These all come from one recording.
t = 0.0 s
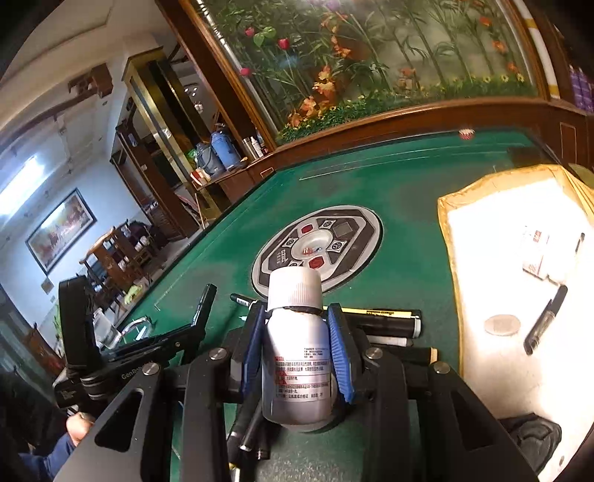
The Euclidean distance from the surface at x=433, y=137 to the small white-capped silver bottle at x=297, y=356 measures fifty-seven centimetres.
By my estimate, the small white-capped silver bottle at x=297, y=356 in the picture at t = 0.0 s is nine centimetres from the camera.
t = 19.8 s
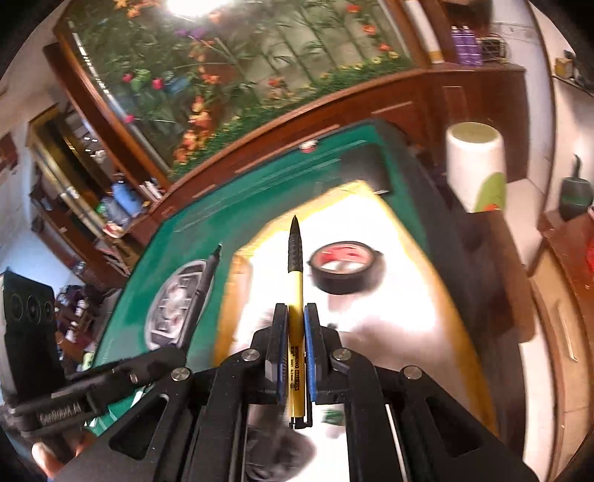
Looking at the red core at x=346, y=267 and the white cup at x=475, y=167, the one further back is the white cup.
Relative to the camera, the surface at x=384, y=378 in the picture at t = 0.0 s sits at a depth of six centimetres.
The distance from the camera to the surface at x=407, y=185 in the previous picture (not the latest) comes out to thirty-two centimetres.
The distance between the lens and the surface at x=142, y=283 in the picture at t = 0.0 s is one hundred fifty-three centimetres.
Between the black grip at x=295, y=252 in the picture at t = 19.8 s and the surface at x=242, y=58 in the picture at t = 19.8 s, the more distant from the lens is the surface at x=242, y=58 in the picture at t = 19.8 s.
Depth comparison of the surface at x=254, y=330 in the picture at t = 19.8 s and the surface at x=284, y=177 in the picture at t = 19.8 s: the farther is the surface at x=284, y=177 in the picture at t = 19.8 s.
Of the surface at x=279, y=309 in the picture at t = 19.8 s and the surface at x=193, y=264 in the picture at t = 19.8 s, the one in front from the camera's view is the surface at x=279, y=309 in the picture at t = 19.8 s.
